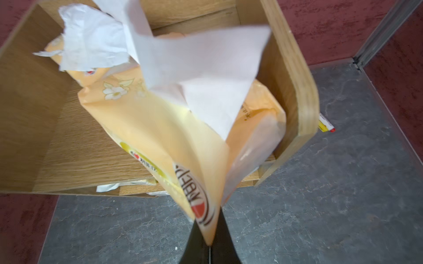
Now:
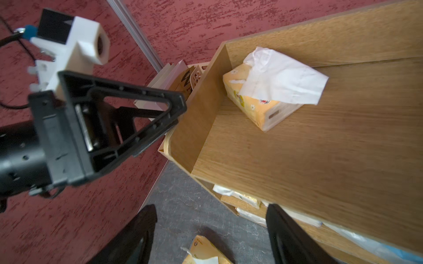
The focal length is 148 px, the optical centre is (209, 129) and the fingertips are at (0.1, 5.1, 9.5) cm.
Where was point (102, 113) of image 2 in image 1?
out of view
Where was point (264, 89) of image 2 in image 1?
[87, 57]
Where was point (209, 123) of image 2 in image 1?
[51, 117]
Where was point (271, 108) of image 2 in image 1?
[101, 79]
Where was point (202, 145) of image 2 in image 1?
[46, 148]
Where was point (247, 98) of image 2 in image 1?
[72, 72]
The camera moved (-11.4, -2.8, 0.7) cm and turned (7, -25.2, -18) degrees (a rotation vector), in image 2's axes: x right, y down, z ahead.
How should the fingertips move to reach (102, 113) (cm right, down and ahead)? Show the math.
In image 1: out of view, so can't triangulate
Depth ≈ 11.2 cm
Right of the camera = (x - centre x) * depth / focal length = (102 - 209) * 11.2 / 148 = -8.1 cm
Down from the camera = (y - centre y) * depth / focal length = (113 - 129) * 11.2 / 148 = -1.2 cm
From the fingertips = (right, down, depth) - fingertips = (-8.1, -1.2, 11.2) - (0.1, 5.1, 9.5) = (-8.2, -6.3, 1.7) cm
Is that point where the fingertips would close? no
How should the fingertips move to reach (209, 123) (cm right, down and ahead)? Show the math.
In image 1: (51, 117)
Lens distortion: small
Without the rotation = (51, 117) rotated by (-7, 25.2, 18) degrees = (156, 109)
Shift in x = 156 - 209 = -53 px
Pixels from centre = 156 - 209 = -53 px
Depth = (focal length * move right - pixels from centre * move ahead) / shift = (148 * (-11.4) - (-53) * 0.7) / (-53) = (-1687.2 - (-37.1)) / (-53) = -1650.1 / (-53) = 31.1 cm
Right of the camera ≈ 0.2 cm
Down from the camera ≈ -1.3 cm
From the fingertips = (right, down, depth) - fingertips = (0.2, -1.3, 31.1) - (0.1, 5.1, 9.5) = (0.1, -6.4, 21.6) cm
Is that point where the fingertips would close? no
